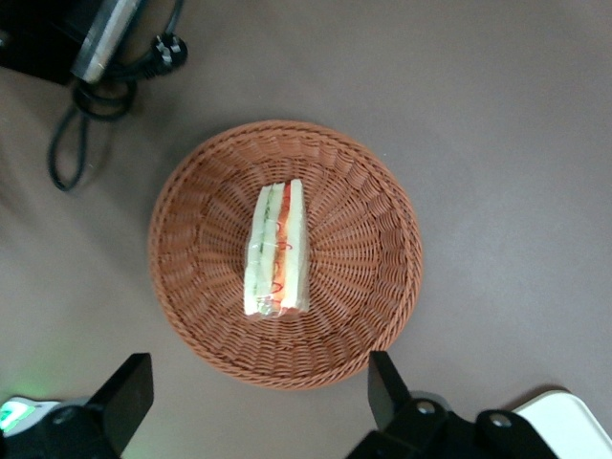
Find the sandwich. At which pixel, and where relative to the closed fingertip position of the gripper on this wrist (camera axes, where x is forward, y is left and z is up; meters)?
[277,250], offset (0.185, 0.017, 0.038)

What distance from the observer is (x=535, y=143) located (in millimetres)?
397

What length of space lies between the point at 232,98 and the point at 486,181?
0.297 m

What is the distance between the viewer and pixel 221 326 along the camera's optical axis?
1.452ft

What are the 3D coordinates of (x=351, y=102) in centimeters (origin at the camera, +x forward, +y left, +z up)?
(40.7, -4.7, 14.4)

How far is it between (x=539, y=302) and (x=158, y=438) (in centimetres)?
52.1

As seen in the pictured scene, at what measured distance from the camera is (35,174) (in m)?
0.454

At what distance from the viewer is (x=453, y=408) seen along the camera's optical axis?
0.459 metres

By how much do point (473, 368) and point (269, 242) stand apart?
299 mm

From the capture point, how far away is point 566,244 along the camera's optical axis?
41.3 cm

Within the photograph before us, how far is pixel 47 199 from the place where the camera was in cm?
45.8

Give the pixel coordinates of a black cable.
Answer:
[92,106]

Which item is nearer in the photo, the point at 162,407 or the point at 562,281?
the point at 562,281

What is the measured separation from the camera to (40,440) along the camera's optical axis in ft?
0.298

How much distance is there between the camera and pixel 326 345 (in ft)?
1.429

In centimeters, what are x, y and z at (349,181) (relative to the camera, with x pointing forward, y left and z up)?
(40.7, -4.5, 5.8)

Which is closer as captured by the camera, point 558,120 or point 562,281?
point 558,120

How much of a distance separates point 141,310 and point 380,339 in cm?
30.2

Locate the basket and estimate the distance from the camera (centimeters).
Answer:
(374,286), 42.9 centimeters
